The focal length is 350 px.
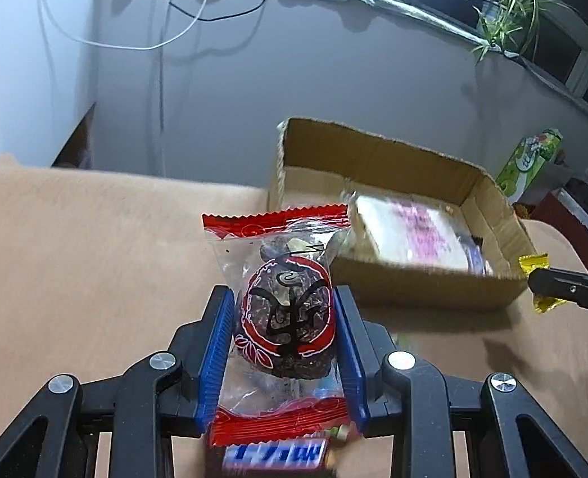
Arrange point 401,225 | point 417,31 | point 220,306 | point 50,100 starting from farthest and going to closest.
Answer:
1. point 417,31
2. point 50,100
3. point 401,225
4. point 220,306

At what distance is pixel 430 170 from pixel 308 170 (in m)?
0.144

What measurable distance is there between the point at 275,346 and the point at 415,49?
0.727m

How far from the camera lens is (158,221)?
0.272m

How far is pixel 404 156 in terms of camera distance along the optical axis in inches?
14.24

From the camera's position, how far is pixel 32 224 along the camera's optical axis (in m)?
0.227

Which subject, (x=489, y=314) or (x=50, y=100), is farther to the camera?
(x=50, y=100)

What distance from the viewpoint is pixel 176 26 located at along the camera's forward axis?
529 millimetres

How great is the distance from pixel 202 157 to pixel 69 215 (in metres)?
0.535

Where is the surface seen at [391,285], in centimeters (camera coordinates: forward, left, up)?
(24.5, -7.1, -3.5)

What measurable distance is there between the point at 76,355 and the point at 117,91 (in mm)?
611

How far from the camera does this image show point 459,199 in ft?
1.331

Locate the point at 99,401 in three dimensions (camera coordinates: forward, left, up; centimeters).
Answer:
(6.5, 4.5, -3.9)

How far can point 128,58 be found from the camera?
556mm

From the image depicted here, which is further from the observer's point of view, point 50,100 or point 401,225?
point 50,100

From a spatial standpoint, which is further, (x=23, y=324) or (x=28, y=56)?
(x=28, y=56)

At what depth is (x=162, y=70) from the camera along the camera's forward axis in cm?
58.9

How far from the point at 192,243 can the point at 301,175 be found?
0.470ft

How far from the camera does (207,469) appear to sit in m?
0.159

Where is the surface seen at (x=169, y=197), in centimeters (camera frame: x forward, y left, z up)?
(29.4, 11.1, 3.6)

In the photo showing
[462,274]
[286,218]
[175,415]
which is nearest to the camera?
[175,415]

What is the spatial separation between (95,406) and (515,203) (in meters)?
1.091

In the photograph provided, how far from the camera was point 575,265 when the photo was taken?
41.5 cm
